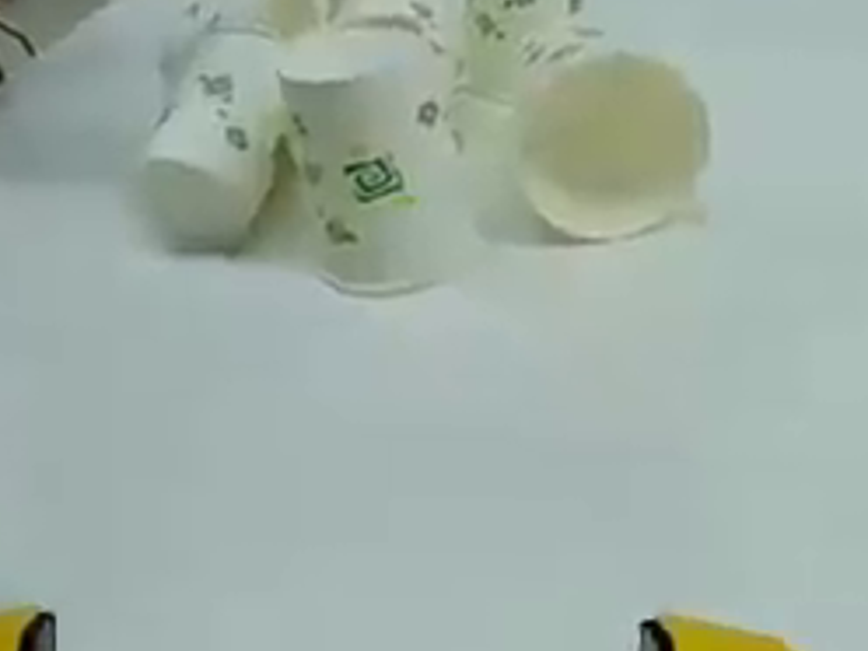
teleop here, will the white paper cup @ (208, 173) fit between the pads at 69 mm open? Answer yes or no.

Yes

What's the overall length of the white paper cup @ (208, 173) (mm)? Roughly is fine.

~102 mm

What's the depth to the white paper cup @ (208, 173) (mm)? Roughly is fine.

~282 mm

